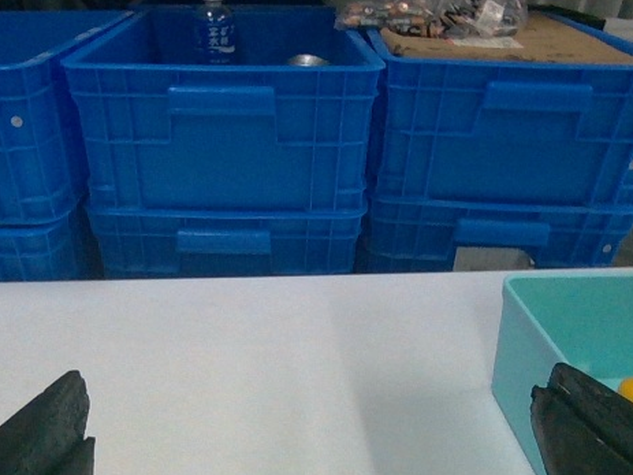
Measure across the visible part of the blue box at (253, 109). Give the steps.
Actual size ≈ 29.1 cm
Edge pixels: (79, 108), (369, 110)
Apparent size = √((369 - 79)² + (110 - 108)²) = 290 px
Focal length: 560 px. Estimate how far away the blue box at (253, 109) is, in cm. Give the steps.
Distance from the camera = focal length × actual size / apparent size = 560 × 29.1 / 290 = 56.2 cm
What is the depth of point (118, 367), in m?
0.474
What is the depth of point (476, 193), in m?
0.640
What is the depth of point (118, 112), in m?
0.555
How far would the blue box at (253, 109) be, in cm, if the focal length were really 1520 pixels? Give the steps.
Distance from the camera = focal length × actual size / apparent size = 1520 × 29.1 / 290 = 152.5 cm
